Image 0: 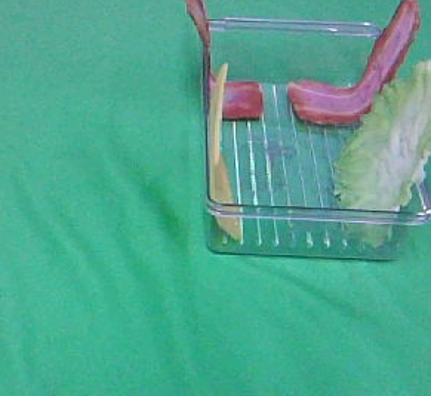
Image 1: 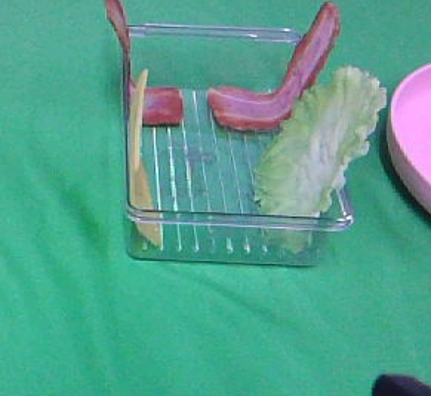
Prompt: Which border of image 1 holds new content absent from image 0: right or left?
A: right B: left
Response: A

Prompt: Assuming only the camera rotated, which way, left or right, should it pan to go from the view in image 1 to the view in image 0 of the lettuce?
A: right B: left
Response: B

